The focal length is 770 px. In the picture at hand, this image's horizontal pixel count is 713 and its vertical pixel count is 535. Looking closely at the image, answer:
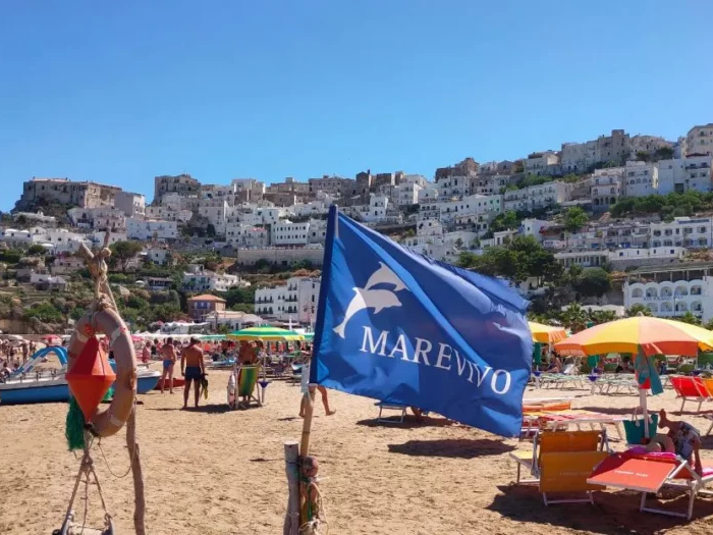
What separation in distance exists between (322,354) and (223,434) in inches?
296

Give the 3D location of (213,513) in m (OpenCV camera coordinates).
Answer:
(-1.27, 2.18, 6.80)

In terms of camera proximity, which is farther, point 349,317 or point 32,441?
point 32,441

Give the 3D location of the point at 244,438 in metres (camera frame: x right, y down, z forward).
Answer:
(-1.65, 2.53, 11.33)

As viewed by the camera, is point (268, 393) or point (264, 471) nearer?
point (264, 471)

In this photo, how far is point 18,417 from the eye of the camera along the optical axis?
1488 cm

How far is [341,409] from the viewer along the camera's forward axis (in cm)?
1497

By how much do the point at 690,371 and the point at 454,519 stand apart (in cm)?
1943

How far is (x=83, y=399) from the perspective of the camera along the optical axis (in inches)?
196

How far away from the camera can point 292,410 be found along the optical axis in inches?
592

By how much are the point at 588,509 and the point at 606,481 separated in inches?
25.8

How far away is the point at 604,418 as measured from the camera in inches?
329

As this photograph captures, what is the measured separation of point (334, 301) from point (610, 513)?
3624 millimetres

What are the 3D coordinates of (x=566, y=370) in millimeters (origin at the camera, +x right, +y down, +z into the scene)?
(6613, 3236, 24196)

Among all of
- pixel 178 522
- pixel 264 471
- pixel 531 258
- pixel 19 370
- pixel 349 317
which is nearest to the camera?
pixel 349 317

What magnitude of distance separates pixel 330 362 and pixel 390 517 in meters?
2.55

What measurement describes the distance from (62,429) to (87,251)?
26.9 feet

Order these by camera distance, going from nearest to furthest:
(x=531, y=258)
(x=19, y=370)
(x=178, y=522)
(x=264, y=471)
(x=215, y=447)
(x=178, y=522) → (x=264, y=471) → (x=215, y=447) → (x=19, y=370) → (x=531, y=258)

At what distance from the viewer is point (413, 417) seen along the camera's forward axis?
43.2ft

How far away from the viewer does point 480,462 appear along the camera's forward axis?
9219 millimetres

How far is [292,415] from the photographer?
557 inches

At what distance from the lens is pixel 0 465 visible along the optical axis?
9.48 m

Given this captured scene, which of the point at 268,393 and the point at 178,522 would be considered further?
the point at 268,393
